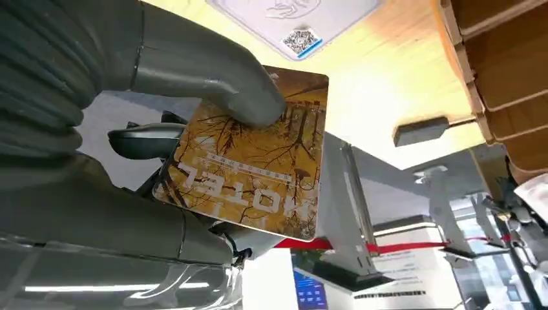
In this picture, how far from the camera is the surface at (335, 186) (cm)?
It's roughly 161.0 cm from the lens.
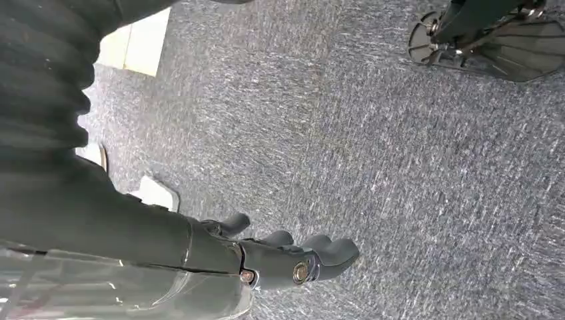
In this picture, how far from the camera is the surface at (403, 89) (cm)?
It's roughly 56.8 cm from the lens.
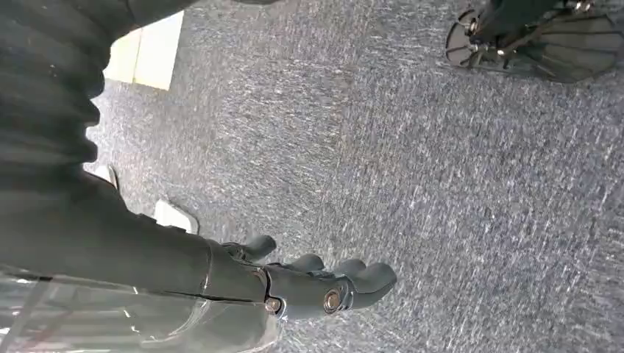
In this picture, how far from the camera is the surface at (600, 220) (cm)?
It's roughly 44.1 cm from the lens.
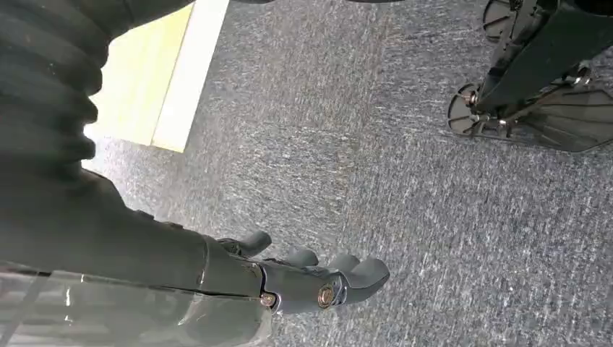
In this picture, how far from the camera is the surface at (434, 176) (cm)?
It's roughly 58.1 cm from the lens.
